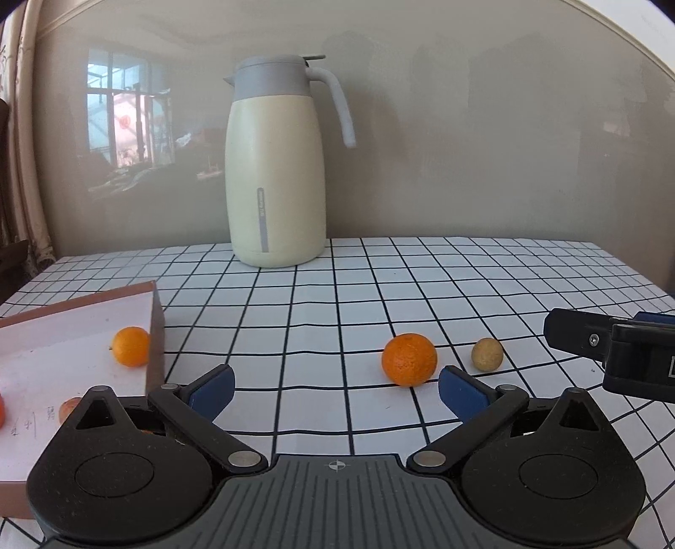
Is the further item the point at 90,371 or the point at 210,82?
the point at 210,82

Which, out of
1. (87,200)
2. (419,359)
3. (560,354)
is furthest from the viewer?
(87,200)

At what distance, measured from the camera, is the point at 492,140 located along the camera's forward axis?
453mm

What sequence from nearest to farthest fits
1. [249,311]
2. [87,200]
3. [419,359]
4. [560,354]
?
[419,359], [560,354], [249,311], [87,200]

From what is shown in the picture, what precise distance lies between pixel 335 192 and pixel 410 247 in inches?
5.85

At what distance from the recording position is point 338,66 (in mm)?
399

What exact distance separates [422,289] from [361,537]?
0.325 metres

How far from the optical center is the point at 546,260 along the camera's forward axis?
42.8 cm

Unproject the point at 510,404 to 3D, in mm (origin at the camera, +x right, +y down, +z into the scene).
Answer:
(51, 33, 79)

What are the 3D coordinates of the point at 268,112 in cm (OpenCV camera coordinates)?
(-8.0, -20.7, 31.5)

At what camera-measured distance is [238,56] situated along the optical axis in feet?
1.248

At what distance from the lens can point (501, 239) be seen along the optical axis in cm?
50.2

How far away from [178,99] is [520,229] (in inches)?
25.88

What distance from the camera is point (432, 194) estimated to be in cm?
49.7

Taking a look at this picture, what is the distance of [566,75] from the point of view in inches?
14.93

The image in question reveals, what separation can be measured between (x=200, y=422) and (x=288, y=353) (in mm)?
182

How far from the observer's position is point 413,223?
1.701 ft

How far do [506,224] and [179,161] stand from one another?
1.944 ft

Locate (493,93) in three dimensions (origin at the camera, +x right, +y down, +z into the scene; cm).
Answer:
(26.6, -34.0, 41.4)

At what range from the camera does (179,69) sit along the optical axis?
14.89 inches

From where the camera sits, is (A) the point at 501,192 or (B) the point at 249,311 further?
(A) the point at 501,192

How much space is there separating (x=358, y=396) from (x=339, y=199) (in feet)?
1.184

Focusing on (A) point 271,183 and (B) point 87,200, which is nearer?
(A) point 271,183
